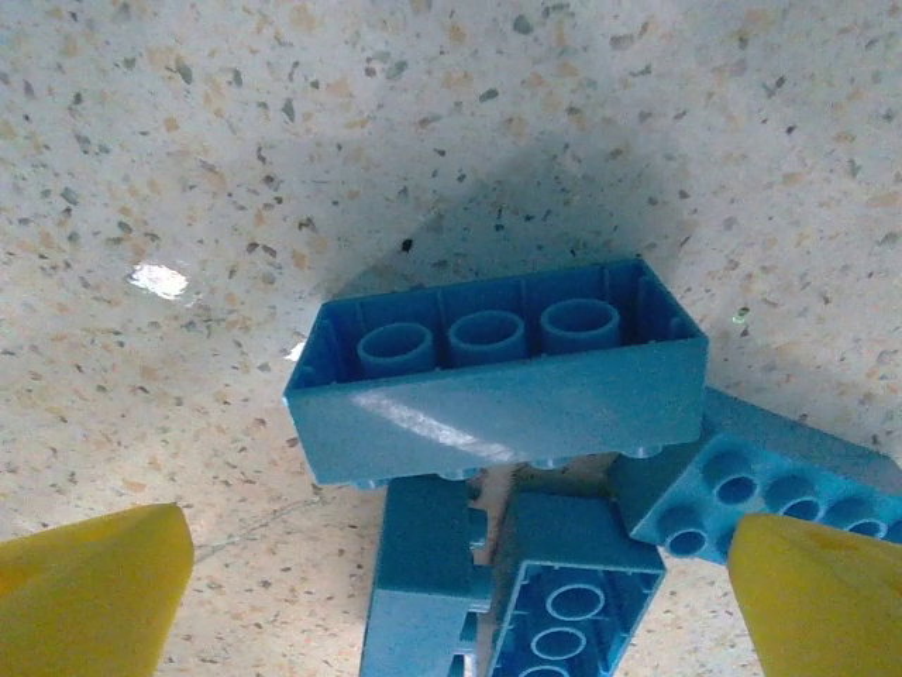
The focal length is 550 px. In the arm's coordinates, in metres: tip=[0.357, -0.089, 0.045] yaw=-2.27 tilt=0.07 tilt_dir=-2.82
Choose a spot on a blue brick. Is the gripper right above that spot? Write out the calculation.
Blue brick: pixel (430, 593)
Where the gripper would land: (450, 414)
Offset right in the image ≈ -0.005 m
Offset up in the image ≈ -0.019 m
Image right, in the arm's axes = (cos(yaw), sin(yaw)) = (cos(-2.27), sin(-2.27)) = (-0.644, -0.765)
Image up, in the arm's axes = (-sin(yaw), cos(yaw)) = (0.765, -0.644)
Move = offset right × image right + offset up × image up = -0.005 × (-0.644, -0.765) + (-0.019) × (0.765, -0.644) = (-0.011, 0.016) m
Goal = tip + move = (0.357, -0.089) + (-0.011, 0.016) = (0.346, -0.073) m
Distance to move = √((-0.011)² + 0.016²) = 0.019 m
Lined up (within 0.02 m)? 0.019 < 0.02, so yes
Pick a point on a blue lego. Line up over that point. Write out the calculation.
Blue lego: pixel (455, 380)
Where the gripper would land: (450, 414)
Offset right in the image ≈ 0.001 m
Offset up in the image ≈ 0.030 m
Image right, in the arm's axes = (cos(yaw), sin(yaw)) = (cos(-2.27), sin(-2.27)) = (-0.644, -0.765)
Image up, in the arm's axes = (-sin(yaw), cos(yaw)) = (0.765, -0.644)
Move = offset right × image right + offset up × image up = 0.001 × (-0.644, -0.765) + 0.030 × (0.765, -0.644) = (0.022, -0.020) m
Goal = tip + move = (0.357, -0.089) + (0.022, -0.020) = (0.379, -0.109) m
Distance to move = √(0.022² + (-0.020)²) = 0.030 m
Lined up before the move (within 0.02 m)? 0.030 ≥ 0.02, so no
